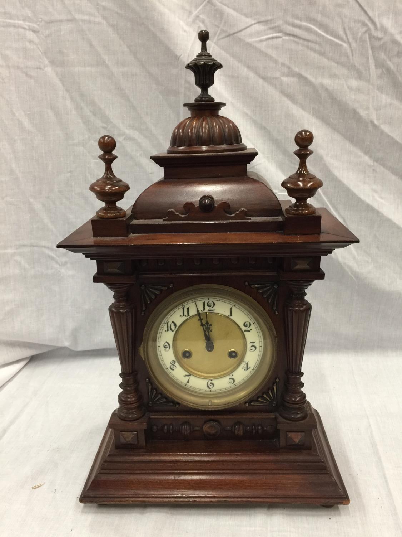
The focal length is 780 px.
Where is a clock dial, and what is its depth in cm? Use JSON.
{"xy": [209, 346], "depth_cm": 85.8}
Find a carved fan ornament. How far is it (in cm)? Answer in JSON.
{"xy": [267, 397], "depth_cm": 88.2}
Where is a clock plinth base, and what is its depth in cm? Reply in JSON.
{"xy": [215, 472], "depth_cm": 86.8}
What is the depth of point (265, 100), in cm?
106.5
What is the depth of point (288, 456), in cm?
87.4
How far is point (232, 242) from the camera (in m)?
0.783
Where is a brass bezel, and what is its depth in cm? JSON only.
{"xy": [219, 397], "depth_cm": 88.0}
